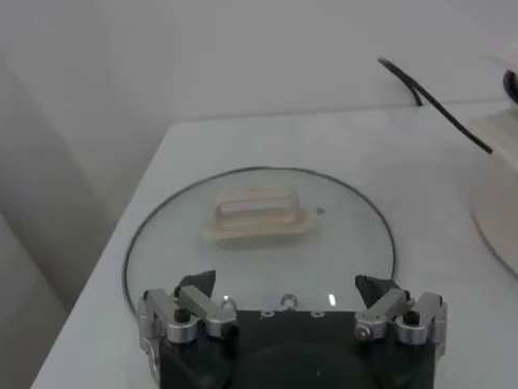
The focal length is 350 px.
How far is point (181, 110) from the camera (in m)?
0.62
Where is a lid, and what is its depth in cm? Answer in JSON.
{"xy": [302, 266], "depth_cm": 33.7}
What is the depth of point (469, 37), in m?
0.55
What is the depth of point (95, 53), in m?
0.55
